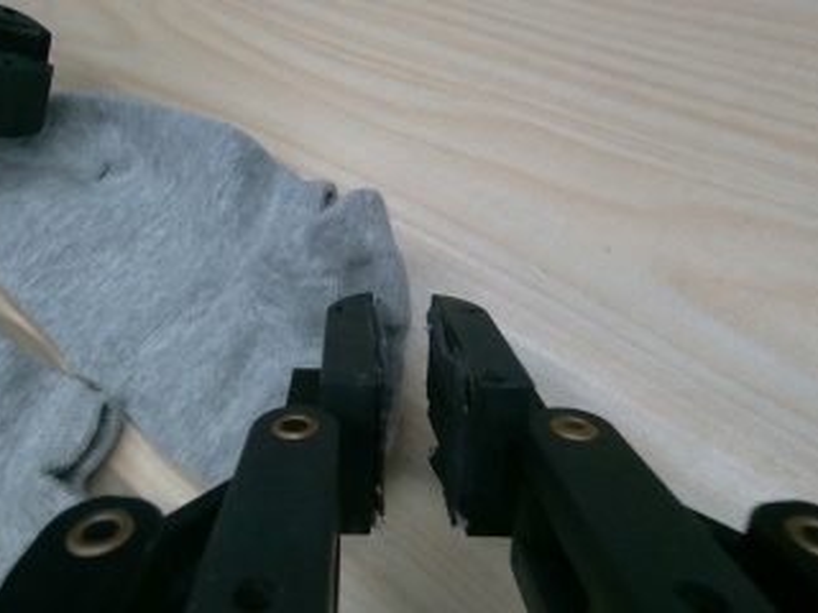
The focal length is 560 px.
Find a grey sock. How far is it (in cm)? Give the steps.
Position in the image: (177, 256)
Edge pixels: (74, 366), (290, 174)
Apparent size = √((290 - 74)² + (366 - 174)²) = 289 px
True size ≈ 7.6 cm
Distance = focal length · true size / apparent size = 560 · 7.6 / 289 = 14.7 cm
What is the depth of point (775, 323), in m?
0.122
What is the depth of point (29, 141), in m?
0.179
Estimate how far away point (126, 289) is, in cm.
15.1
